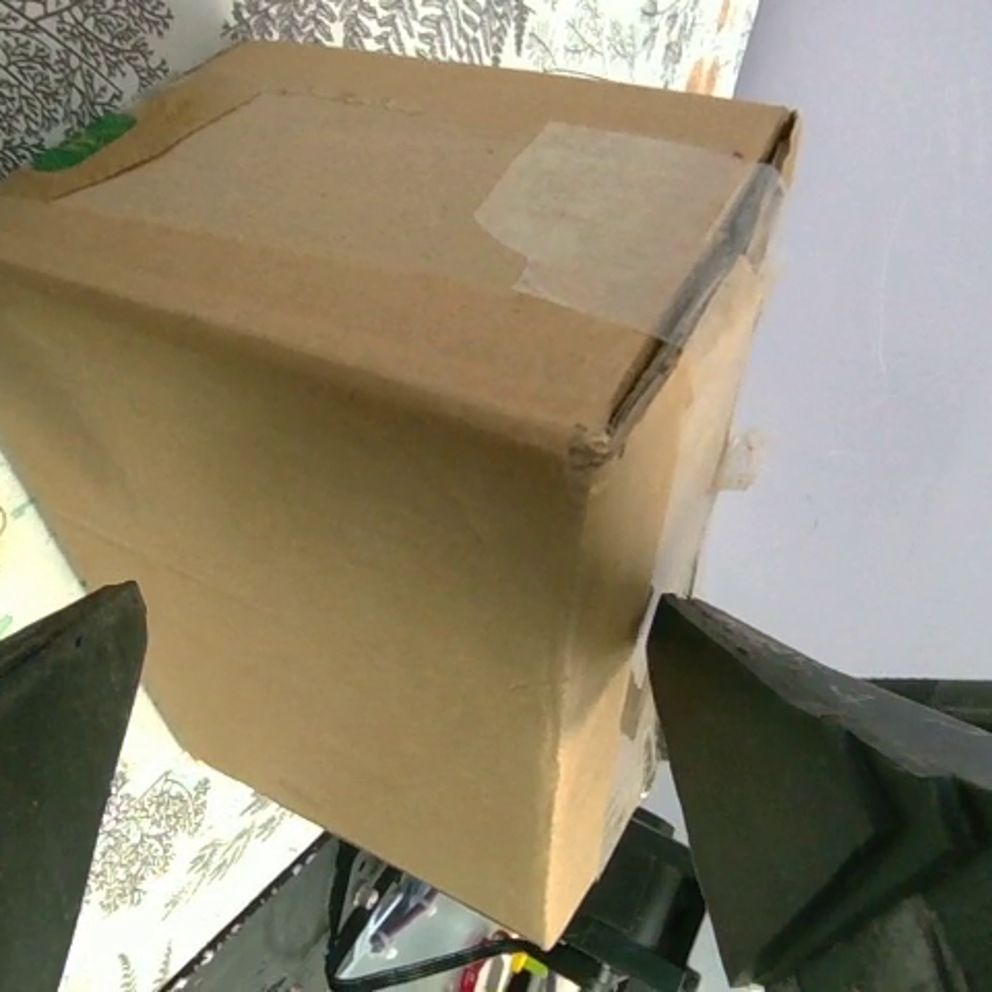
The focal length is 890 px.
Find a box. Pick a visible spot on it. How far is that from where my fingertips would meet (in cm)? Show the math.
Where the fingertips would meet: at (396, 617), depth ≈ 14.9 cm
Box: at (348, 321), depth ≈ 11.1 cm
Forward = object depth - fingertip depth = 11.1 - 14.9 = -3.8 cm
Right of the fingertips ≈ -0.5 cm
Down from the fingertips ≈ -4.2 cm
Straight-line distance = sqrt(forward^2 + right^2 + down^2) = sqrt((-3.8)^2 + (-0.5)^2 + (-4.2)^2) = 5.7 cm
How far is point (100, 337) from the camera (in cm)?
12.7
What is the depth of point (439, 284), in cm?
11.5
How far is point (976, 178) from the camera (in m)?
0.573
